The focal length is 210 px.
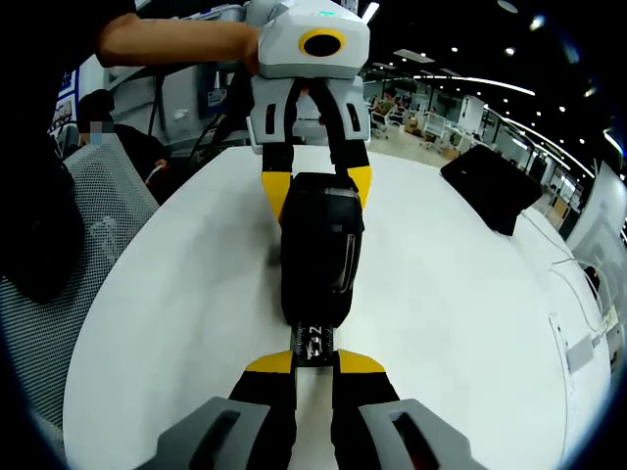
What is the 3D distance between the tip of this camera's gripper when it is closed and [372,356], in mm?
41

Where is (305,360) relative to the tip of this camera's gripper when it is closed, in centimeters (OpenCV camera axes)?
(-1.1, 0.8, -1.1)

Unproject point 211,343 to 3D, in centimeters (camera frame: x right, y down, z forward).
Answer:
(-7.8, 7.1, 12.8)

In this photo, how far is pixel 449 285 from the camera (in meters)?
0.180

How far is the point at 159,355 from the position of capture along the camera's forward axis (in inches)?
4.32

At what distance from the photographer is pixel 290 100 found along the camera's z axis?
0.130 meters

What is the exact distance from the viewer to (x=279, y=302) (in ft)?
0.531

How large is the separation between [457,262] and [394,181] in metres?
0.198

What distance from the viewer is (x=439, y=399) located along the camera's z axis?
0.335ft

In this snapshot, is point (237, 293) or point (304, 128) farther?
point (304, 128)

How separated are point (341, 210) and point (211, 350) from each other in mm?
131

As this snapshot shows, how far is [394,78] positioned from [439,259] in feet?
18.719

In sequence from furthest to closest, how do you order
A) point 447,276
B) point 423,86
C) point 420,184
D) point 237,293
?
point 423,86, point 420,184, point 447,276, point 237,293

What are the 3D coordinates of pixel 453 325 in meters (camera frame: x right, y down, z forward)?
(0.122, 0.070, 0.147)

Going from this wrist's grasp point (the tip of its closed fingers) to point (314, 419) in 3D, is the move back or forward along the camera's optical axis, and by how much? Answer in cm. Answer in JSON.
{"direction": "back", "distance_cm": 2.9}

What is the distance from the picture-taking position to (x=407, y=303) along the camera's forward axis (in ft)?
0.542

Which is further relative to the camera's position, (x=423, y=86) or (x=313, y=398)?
(x=423, y=86)

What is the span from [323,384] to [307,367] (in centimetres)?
1.6

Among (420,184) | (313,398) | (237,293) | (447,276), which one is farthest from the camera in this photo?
(420,184)

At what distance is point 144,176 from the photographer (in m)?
0.660

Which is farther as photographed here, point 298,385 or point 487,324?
point 487,324

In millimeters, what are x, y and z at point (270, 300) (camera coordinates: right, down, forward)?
(-37, 42, 162)

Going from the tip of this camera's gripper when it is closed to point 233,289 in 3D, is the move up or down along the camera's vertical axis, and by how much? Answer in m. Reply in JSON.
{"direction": "up", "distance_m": 0.026}

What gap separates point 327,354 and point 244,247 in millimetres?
136

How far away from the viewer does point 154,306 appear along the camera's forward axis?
140 mm

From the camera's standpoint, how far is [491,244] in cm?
23.9

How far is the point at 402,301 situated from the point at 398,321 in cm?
2.2
